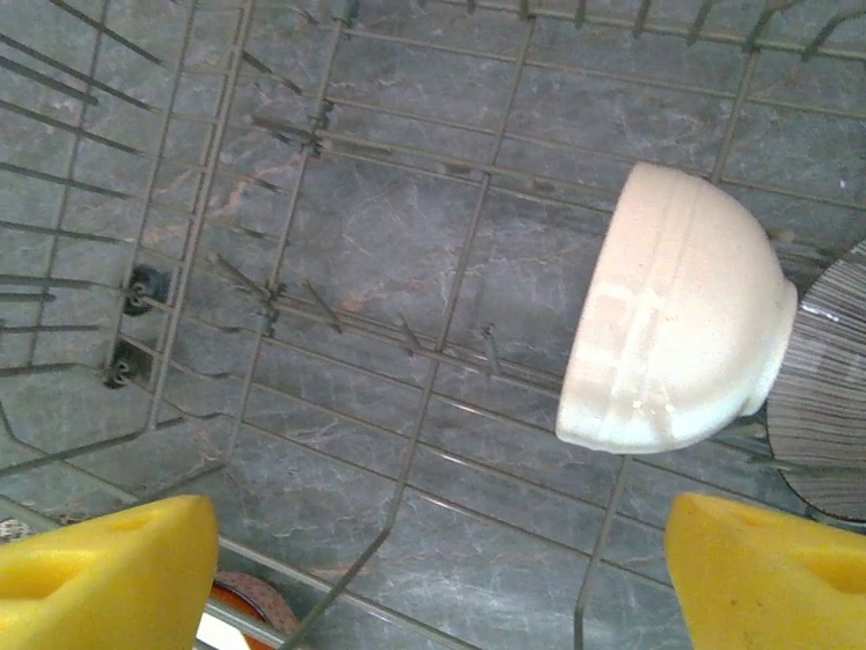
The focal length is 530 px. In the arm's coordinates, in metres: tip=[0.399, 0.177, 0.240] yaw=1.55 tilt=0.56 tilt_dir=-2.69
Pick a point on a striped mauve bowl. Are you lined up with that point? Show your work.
Striped mauve bowl: at (828, 408)
Spot straight below the gripper: (543, 395)
Gap right in the image ~ 0.127 m
Gap up in the image ~ 0.002 m
Image right, in the arm's axes = (cos(yaw), sin(yaw)) = (cos(1.55), sin(1.55)) = (0.021, 1.000)
Image up, in the arm's axes = (-sin(yaw), cos(yaw)) = (-1.000, 0.021)
Move = gap right * image right + gap up * image up = 0.127 * (0.021, 1.000) + 0.002 * (-1.000, 0.021) = (0.001, 0.127) m
Target = tip + move = (0.399, 0.177) + (0.001, 0.127) = (0.400, 0.304) m
Length of the move = sqrt(0.001**2 + 0.127**2) = 0.127 m
Lined up (within 0.02 m)? 0.127 >= 0.02, so no
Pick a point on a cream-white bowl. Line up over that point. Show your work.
Cream-white bowl: at (677, 312)
Spot straight below the gripper: (543, 395)
Gap right in the image ~ 0.052 m
Gap up in the image ~ 0.040 m
Image right, in the arm's axes = (cos(yaw), sin(yaw)) = (cos(1.55), sin(1.55)) = (0.021, 1.000)
Image up, in the arm's axes = (-sin(yaw), cos(yaw)) = (-1.000, 0.021)
Move = gap right * image right + gap up * image up = 0.052 * (0.021, 1.000) + 0.040 * (-1.000, 0.021) = (-0.039, 0.053) m
Target = tip + move = (0.399, 0.177) + (-0.039, 0.053) = (0.360, 0.230) m
Length of the move = sqrt((-0.039)**2 + 0.053**2) = 0.066 m
Already lined up (within 0.02 m)? 0.066 >= 0.02, so no
